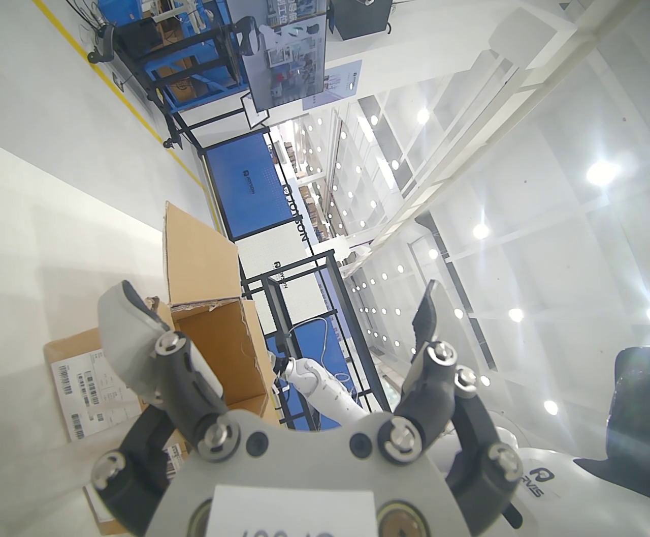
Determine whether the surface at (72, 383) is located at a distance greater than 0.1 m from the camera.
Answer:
Yes
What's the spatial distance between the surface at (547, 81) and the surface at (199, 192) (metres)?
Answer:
Roughly 5.64 m
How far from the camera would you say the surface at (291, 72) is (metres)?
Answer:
Roughly 2.36 m
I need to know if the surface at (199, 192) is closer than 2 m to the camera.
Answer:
No
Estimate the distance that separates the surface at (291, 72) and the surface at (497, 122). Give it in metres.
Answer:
Roughly 3.69 m
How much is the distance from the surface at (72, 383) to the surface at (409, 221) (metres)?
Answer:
Roughly 5.95 m
